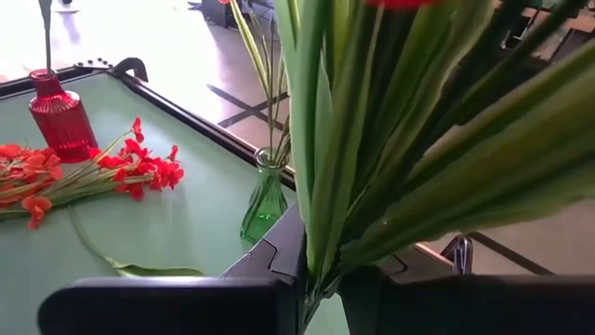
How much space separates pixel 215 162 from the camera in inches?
19.20

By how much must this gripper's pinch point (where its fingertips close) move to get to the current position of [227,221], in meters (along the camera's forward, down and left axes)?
(0.295, 0.055, 0.103)

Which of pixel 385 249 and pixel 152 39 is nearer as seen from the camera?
pixel 385 249

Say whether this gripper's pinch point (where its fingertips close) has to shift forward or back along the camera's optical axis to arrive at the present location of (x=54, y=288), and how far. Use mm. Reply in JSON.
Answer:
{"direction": "forward", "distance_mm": 202}

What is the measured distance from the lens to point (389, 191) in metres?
0.07

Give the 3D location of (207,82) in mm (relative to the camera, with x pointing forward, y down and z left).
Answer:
(2448, -678, 721)

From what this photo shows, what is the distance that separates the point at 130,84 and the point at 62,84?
12.6cm

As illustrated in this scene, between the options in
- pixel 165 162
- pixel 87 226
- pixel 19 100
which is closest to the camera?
pixel 87 226

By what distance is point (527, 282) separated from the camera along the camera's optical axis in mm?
35

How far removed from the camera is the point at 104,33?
2.87m

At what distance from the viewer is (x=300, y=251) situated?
70mm

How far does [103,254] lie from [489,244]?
1789 mm

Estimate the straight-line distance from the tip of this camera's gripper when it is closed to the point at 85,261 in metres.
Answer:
0.35

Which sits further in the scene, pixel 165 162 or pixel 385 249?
pixel 165 162

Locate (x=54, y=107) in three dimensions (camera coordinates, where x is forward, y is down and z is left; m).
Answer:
(0.401, -0.078, 0.325)

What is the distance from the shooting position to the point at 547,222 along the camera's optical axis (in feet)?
5.81

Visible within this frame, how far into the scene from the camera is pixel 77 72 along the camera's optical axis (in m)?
0.62

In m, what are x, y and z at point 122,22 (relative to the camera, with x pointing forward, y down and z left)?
(3.133, -1.496, 1.824)

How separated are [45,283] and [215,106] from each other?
1.99 meters

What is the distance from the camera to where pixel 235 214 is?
41.4 cm

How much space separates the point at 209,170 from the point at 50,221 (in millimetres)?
206

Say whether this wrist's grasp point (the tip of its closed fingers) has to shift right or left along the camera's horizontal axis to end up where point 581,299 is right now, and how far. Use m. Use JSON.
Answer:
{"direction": "right", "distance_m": 0.022}

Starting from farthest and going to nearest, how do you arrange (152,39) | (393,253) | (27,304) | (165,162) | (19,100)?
(152,39) > (19,100) > (165,162) > (27,304) > (393,253)

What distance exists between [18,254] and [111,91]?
1.224ft

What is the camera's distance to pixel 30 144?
460mm

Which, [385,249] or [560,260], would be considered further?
[560,260]

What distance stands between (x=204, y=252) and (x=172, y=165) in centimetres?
13.5
